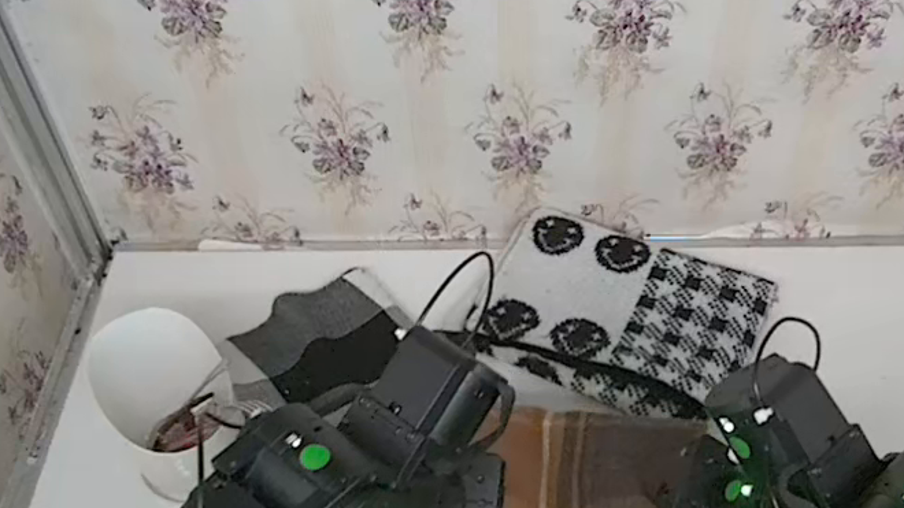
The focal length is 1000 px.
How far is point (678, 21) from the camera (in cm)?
105.7
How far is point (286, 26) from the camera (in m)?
1.050
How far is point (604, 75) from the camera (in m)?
1.111
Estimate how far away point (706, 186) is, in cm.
122.5
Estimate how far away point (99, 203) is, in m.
1.221
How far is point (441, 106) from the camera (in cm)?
112.9
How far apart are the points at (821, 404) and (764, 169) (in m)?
0.683
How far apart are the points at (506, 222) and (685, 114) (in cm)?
25.4
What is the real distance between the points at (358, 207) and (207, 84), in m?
0.228
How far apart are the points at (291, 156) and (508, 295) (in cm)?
30.8
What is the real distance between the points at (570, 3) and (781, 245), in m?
0.423
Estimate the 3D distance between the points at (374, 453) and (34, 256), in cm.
78.0
